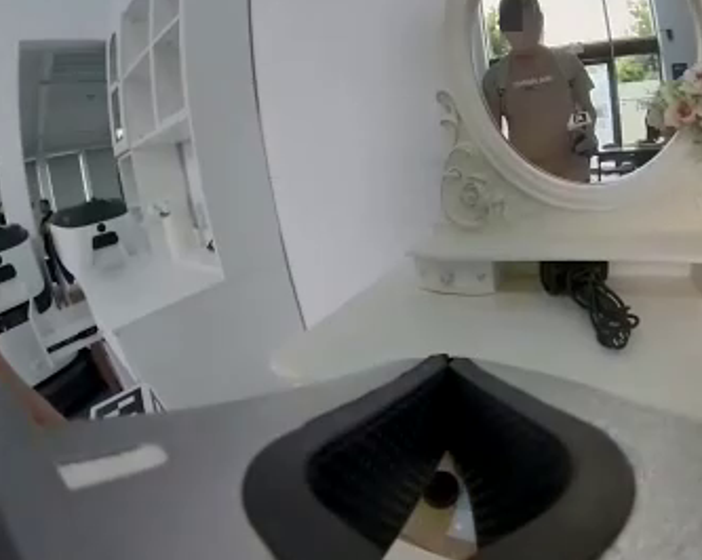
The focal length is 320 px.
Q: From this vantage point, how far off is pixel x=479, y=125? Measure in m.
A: About 0.537 m from the camera.
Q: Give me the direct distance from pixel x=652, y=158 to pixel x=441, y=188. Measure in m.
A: Around 0.438 m.
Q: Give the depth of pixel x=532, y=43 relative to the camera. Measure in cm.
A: I'd estimate 43.0 cm.
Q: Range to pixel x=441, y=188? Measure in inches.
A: I'd say 25.8 in.
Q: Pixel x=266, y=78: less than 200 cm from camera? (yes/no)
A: yes
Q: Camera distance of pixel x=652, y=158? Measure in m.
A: About 0.375 m.
